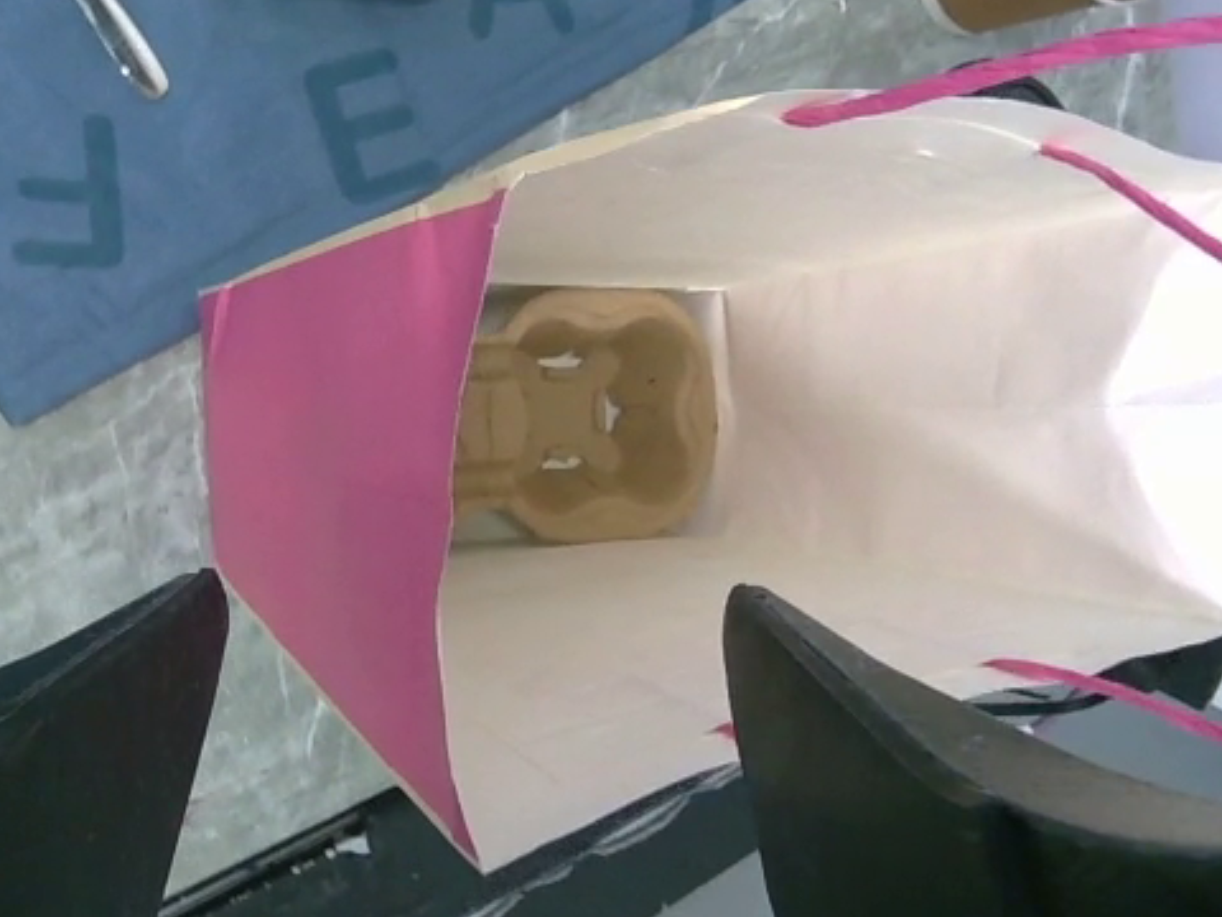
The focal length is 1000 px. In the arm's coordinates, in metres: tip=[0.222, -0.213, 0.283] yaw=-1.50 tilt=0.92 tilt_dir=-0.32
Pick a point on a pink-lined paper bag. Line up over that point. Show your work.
Pink-lined paper bag: pixel (991, 424)
Spot straight below the gripper: (400, 573)
Error right in the image ≈ 0.200 m
Error up in the image ≈ 0.030 m
Image right, in the arm's axes = (cos(yaw), sin(yaw)) = (cos(-1.50), sin(-1.50)) = (0.071, -0.997)
Image up, in the arm's axes = (-sin(yaw), cos(yaw)) = (0.997, 0.071)
Move = error right · image right + error up · image up = 0.200 · (0.071, -0.997) + 0.030 · (0.997, 0.071) = (0.044, -0.197) m
Target = tip + move = (0.222, -0.213) + (0.044, -0.197) = (0.266, -0.410) m
Length of the move = √(0.044² + (-0.197)²) = 0.202 m
Lined up to begin with (within 0.02 m)? 0.202 ≥ 0.02, so no
